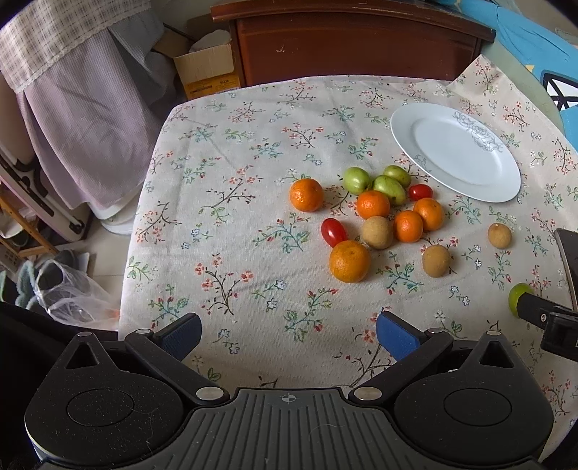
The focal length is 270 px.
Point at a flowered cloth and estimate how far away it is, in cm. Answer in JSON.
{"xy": [221, 247], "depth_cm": 24.8}
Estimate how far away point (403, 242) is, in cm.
23.9
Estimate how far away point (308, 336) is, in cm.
20.3
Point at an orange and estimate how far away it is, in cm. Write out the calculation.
Position in the image: (350, 260)
Edge pixels: (330, 254), (368, 269)
Size in the image = √((368 - 330)² + (269 - 254)²) = 41 px
Real size ≈ 3.3 cm
Distance = focal length · real size / size in the image = 270 · 3.3 / 41 = 21.7 cm
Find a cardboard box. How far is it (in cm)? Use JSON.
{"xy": [207, 71], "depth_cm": 46.1}
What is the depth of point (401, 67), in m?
0.37
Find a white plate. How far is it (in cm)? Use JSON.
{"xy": [444, 141], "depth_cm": 31.1}
